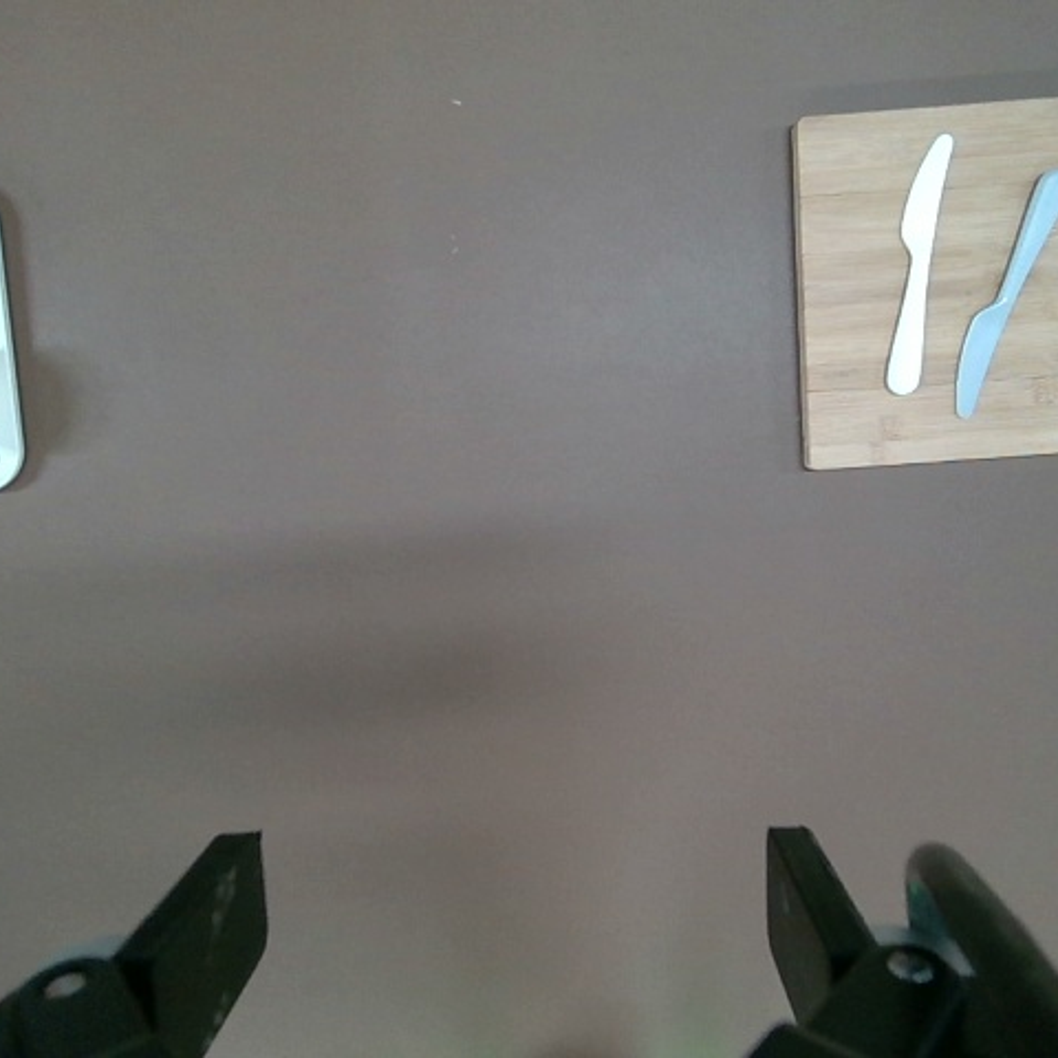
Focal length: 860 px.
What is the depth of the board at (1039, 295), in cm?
58.2
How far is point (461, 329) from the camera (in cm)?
60.2
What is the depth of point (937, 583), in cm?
62.7
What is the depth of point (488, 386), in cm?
60.8
